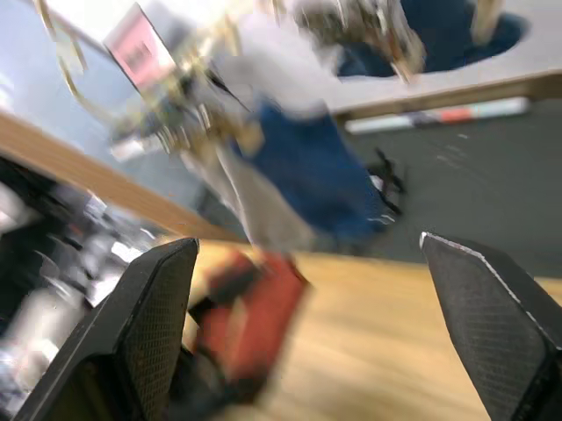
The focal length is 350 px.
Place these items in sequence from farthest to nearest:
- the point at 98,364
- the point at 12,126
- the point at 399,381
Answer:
the point at 12,126, the point at 399,381, the point at 98,364

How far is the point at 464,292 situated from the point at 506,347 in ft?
0.053

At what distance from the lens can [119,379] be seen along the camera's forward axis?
60 millimetres

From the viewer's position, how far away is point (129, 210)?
599 millimetres

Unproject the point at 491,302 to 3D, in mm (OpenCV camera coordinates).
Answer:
(44, 20, 72)

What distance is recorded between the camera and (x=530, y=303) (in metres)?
0.063

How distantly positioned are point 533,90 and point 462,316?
1.140 metres

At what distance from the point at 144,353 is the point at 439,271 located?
0.074 metres

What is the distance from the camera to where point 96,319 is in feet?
0.210

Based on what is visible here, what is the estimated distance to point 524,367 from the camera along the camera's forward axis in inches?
2.45

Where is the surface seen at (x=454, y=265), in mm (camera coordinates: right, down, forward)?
(43, 14, 85)

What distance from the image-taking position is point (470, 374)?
0.265ft

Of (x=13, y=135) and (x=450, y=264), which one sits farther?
(x=13, y=135)

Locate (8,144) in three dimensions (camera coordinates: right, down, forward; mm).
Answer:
(-392, -91, 485)

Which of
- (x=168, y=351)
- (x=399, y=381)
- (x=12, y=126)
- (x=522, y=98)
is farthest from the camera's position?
(x=522, y=98)

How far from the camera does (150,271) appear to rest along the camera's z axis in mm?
76

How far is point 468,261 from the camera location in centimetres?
8.0

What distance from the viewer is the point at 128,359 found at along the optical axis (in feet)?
0.198

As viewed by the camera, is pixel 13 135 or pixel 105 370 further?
pixel 13 135

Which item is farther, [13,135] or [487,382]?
[13,135]

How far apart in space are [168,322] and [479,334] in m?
0.071

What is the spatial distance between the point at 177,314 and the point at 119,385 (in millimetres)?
27
